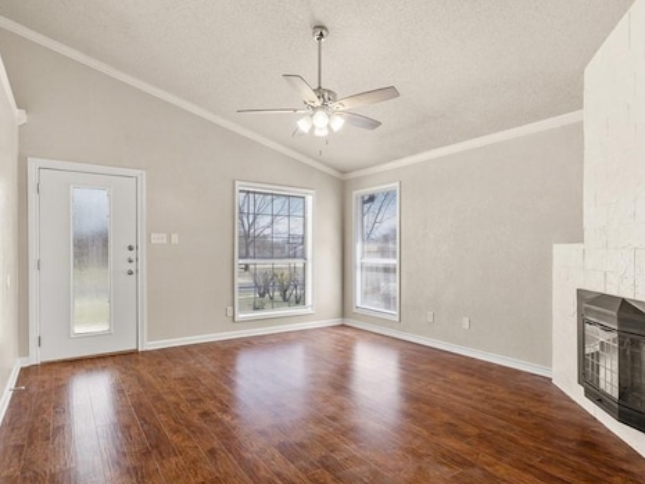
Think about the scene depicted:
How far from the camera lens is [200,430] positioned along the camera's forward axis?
243 cm

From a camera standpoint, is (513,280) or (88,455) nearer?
(88,455)

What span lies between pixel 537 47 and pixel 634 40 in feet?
2.13

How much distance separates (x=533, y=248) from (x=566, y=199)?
530 millimetres

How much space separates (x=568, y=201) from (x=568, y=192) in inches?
3.4

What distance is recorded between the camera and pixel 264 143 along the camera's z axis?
5461 millimetres

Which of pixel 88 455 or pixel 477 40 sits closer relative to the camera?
pixel 88 455

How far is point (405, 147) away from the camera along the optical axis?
4.85 meters

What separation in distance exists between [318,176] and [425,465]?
4560 mm

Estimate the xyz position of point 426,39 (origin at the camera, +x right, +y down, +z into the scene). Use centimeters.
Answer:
(77, -150, 300)

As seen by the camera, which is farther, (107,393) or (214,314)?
(214,314)

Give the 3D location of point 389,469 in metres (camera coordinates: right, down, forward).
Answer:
(0.35, 1.19, 1.99)

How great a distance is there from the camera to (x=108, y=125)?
441 centimetres

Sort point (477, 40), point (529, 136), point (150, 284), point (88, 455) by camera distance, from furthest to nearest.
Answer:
1. point (150, 284)
2. point (529, 136)
3. point (477, 40)
4. point (88, 455)

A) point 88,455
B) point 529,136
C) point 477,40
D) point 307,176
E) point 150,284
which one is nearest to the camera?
point 88,455

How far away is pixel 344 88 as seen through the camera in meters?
3.79

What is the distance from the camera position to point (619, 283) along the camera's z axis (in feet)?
7.76

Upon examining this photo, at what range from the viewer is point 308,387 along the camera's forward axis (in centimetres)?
324

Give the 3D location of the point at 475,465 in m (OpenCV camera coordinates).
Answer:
(0.82, 1.20, 2.03)

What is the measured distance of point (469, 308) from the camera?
431cm

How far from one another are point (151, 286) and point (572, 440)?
421cm

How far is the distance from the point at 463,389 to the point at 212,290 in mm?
3179

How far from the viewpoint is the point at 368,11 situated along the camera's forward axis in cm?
282
